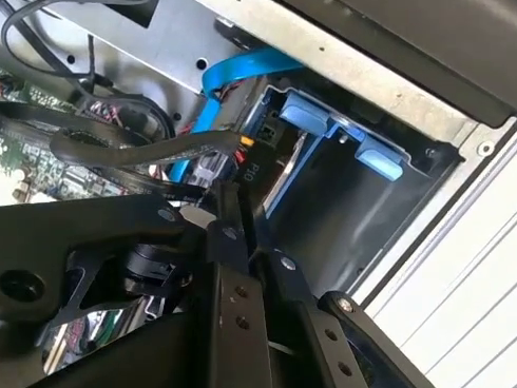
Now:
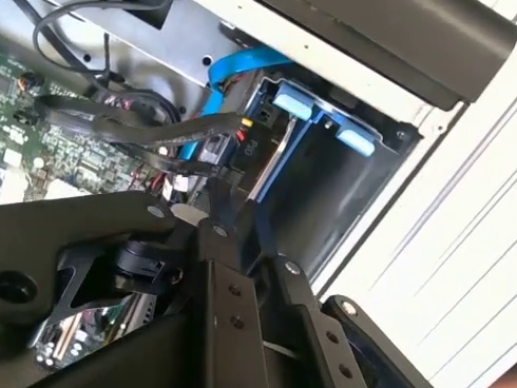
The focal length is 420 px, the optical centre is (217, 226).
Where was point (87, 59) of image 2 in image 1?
[70, 61]
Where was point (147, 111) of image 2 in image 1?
[137, 118]
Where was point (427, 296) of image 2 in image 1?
[444, 317]
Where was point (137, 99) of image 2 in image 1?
[126, 106]
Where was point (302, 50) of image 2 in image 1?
[316, 52]
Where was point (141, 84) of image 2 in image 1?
[131, 89]
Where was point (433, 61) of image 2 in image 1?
[481, 67]
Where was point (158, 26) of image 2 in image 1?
[145, 24]
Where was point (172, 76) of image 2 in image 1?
[164, 80]
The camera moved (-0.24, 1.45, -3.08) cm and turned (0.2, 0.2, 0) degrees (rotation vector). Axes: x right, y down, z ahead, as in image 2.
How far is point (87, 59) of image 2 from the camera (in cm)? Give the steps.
In image 1: (70, 61)
Lens distortion: small
Without the rotation = (70, 61) rotated by (-0.2, -0.2, 0) degrees = (69, 62)
Shift in x = 69 − 87 = -18 px
Pixels from centre = 69 − 217 = -148 px
Depth = (focal length × move right − pixels from centre × move ahead) ÷ shift = (420 × (-0.24) − (-148) × (-3.08)) ÷ (-18) = (-100.8 − 455.84) ÷ (-18) = -556.64 ÷ (-18) = 30.9 cm
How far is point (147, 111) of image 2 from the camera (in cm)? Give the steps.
In image 1: (137, 118)
Lens distortion: small
Without the rotation = (137, 118) rotated by (-0.2, -0.2, 0) degrees = (136, 119)
Shift in x = 136 − 147 = -11 px
Pixels from centre = 136 − 217 = -81 px
Depth = (focal length × move right − pixels from centre × move ahead) ÷ shift = (420 × (-0.24) − (-81) × (-3.08)) ÷ (-11) = (-100.8 − 249.48) ÷ (-11) = -350.28 ÷ (-11) = 31.8 cm
